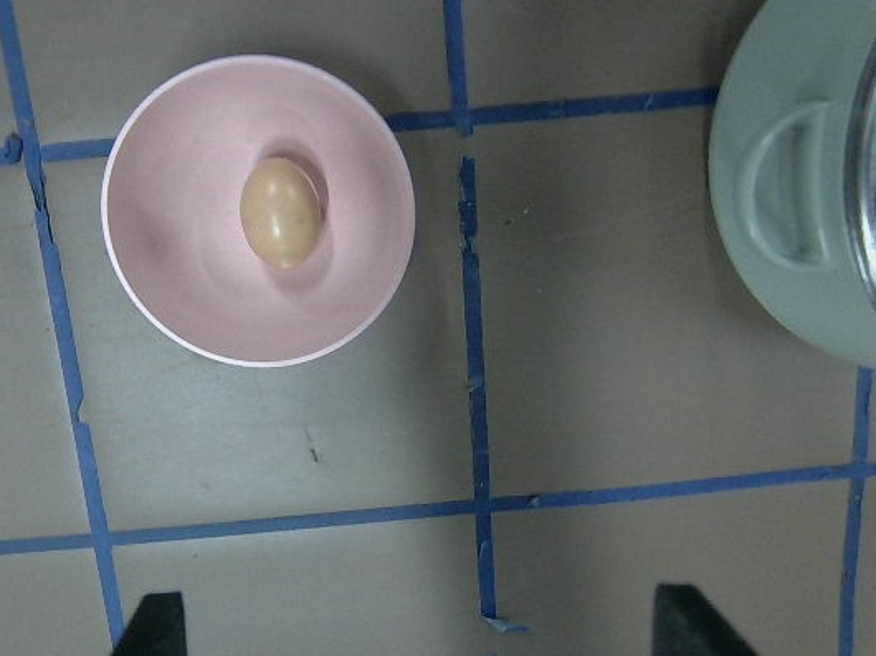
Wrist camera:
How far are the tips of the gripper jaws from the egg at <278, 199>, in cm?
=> 26.8 centimeters
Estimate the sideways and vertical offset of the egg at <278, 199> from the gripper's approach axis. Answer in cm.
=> 5.3 centimeters to the left / 10.0 centimeters up
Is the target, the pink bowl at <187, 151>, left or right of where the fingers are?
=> Left
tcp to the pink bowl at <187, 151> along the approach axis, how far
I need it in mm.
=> 260 millimeters
